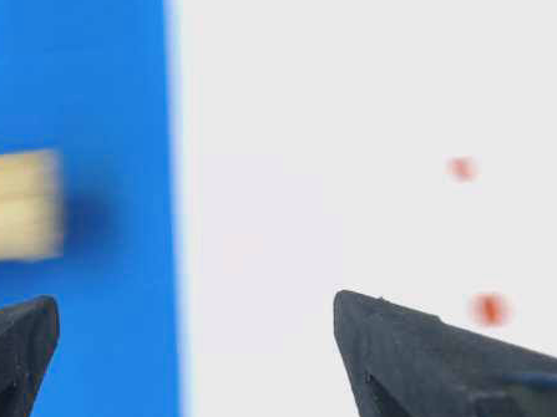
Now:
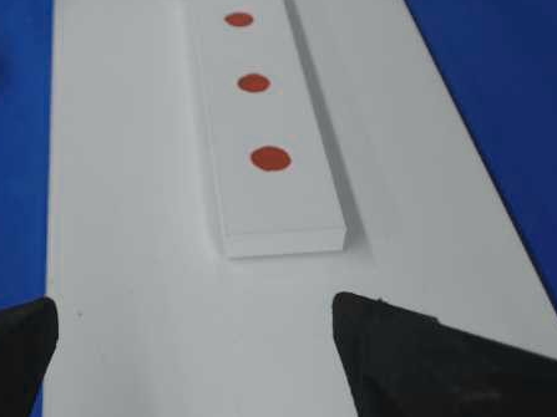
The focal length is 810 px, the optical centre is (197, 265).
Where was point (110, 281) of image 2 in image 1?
out of view
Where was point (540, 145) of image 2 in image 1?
out of view
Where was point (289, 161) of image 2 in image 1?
out of view
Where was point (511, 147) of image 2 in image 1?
out of view
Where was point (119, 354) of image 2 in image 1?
out of view
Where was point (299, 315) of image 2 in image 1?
out of view
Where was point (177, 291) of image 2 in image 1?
out of view
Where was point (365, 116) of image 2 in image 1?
out of view
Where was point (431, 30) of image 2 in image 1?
out of view
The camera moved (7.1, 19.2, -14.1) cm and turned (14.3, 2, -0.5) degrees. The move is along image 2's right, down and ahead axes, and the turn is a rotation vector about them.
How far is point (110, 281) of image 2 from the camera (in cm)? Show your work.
Same point in image 1: out of view, so can't triangulate
Depth by eye ≈ 38.6 cm
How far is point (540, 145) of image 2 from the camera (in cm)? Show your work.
Same point in image 1: out of view, so can't triangulate
Depth by eye ≈ 44.2 cm
